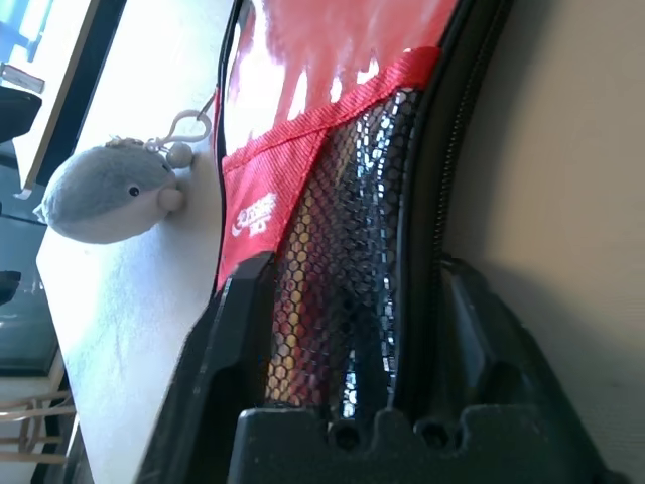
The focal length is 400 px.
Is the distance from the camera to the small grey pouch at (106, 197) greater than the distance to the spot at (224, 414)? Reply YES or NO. YES.
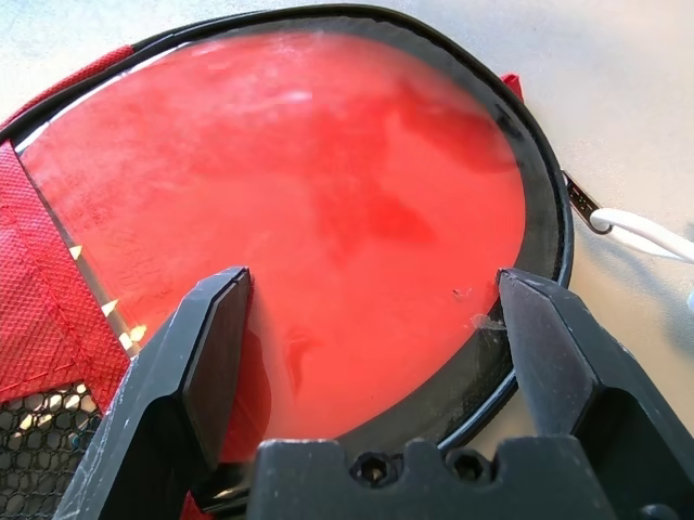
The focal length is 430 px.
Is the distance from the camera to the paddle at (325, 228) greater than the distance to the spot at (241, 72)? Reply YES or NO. NO.
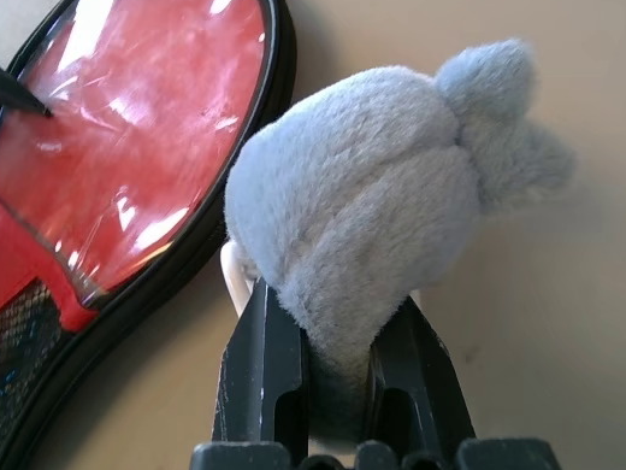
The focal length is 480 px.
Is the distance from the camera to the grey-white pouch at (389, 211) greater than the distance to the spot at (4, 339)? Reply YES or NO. NO.
